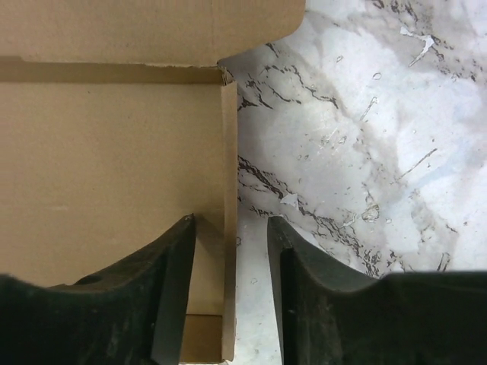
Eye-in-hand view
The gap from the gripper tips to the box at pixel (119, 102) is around 8 cm.
